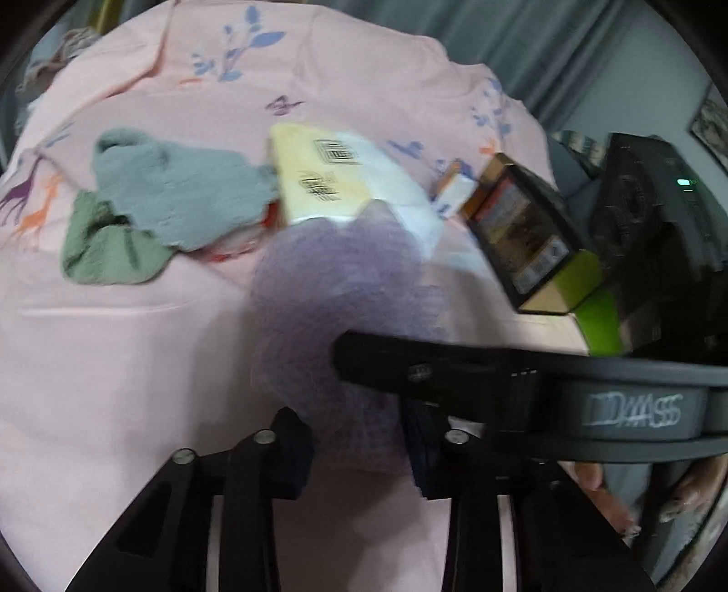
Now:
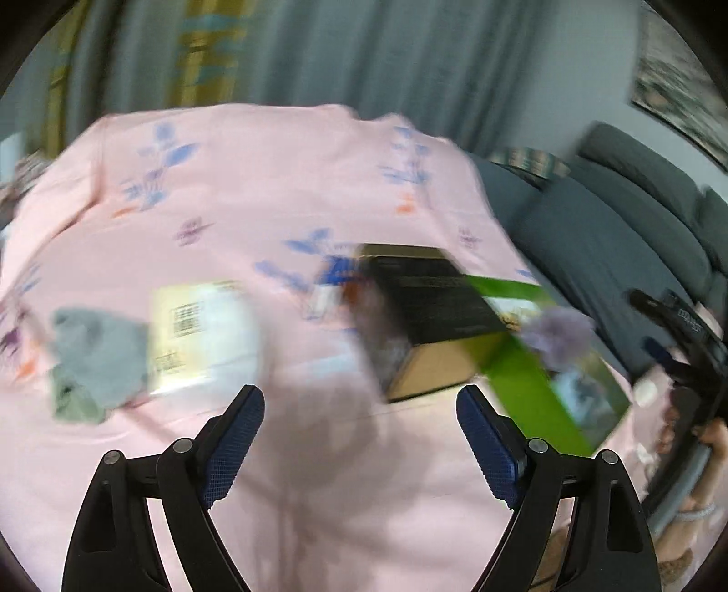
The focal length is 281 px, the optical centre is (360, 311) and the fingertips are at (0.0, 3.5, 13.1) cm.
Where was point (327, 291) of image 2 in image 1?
[464, 184]
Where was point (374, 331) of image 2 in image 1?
[506, 238]
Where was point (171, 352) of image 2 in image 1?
[323, 177]
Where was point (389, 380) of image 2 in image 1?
[531, 287]
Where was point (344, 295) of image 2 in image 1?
[468, 198]
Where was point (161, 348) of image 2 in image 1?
[309, 169]
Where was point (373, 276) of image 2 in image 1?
[510, 182]
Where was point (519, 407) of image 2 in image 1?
[601, 346]
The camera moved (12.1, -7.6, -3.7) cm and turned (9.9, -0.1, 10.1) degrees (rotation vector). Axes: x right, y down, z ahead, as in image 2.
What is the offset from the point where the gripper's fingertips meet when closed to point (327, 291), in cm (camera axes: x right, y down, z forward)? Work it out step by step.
In image 1: (464, 184)
Lens distortion: too large to triangulate
Depth ≈ 29.9 cm
Right of the camera = (x − centre x) × depth / focal length = (327 − 360) × 29.9 / 281 = -3.5 cm
Down from the camera = (y − centre y) × depth / focal length = (291 − 311) × 29.9 / 281 = -2.1 cm
Offset = (right, down, depth) − fingertips = (-3.5, -2.1, 29.9) − (0.0, 3.5, 13.1) = (-3.5, -5.6, 16.8) cm
Would the fingertips close on that exact spot? no
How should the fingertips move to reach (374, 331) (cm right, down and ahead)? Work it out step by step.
In image 1: (506, 238)
Lens distortion: too large to triangulate
Depth ≈ 27.1 cm
Right of the camera = (x − centre x) × depth / focal length = (374 − 360) × 27.1 / 281 = 1.4 cm
Down from the camera = (y − centre y) × depth / focal length = (331 − 311) × 27.1 / 281 = 1.9 cm
Offset = (right, down, depth) − fingertips = (1.4, 1.9, 27.1) − (0.0, 3.5, 13.1) = (1.4, -1.6, 14.0) cm
Would the fingertips close on that exact spot? no
